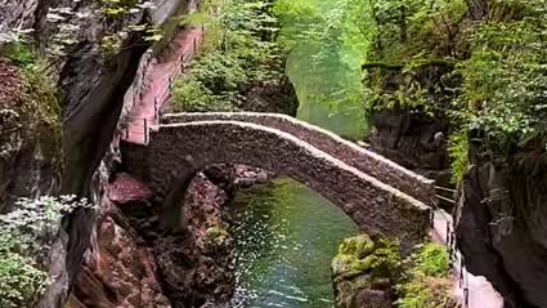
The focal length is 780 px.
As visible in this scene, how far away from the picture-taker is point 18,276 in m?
5.83

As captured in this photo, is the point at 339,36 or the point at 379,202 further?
the point at 339,36

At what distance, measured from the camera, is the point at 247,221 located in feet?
79.9

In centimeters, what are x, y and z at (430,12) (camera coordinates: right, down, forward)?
(361, -325, 1803)

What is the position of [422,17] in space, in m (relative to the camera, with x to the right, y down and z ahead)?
(3.57, -3.27, 18.78)

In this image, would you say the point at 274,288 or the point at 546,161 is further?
the point at 274,288

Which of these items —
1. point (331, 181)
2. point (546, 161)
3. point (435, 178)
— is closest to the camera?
point (546, 161)

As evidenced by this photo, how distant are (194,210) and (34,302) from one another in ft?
48.2

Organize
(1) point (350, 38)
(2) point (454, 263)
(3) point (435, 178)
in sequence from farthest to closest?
(1) point (350, 38), (3) point (435, 178), (2) point (454, 263)

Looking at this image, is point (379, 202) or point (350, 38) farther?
point (350, 38)

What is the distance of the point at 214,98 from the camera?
23641 millimetres

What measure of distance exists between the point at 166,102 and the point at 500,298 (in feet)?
39.9

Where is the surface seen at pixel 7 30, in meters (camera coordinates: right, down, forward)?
(-2.69, -1.25, 7.82)

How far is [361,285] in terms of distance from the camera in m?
14.2

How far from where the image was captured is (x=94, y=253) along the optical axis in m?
15.0

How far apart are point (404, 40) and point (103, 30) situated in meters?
12.0

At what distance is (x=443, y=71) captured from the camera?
61.0 ft

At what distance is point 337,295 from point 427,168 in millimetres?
6506

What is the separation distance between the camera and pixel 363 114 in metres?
27.1

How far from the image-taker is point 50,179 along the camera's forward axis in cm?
814

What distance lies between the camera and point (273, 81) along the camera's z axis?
90.8ft

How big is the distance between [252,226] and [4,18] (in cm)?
1647

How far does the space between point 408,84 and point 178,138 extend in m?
5.89
